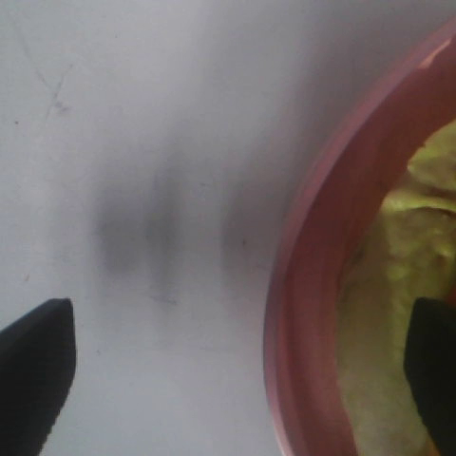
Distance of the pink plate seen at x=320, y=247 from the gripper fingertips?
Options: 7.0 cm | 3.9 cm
3.9 cm
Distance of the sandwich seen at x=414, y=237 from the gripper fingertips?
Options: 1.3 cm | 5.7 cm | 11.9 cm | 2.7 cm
5.7 cm
